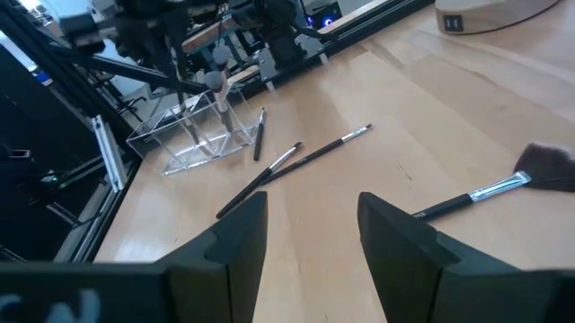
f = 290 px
Prompt: Give me the fingertip distance to the slim black makeup brush at [544, 170]. A rough figure will do. Spell it out.
Response: Eight inches.

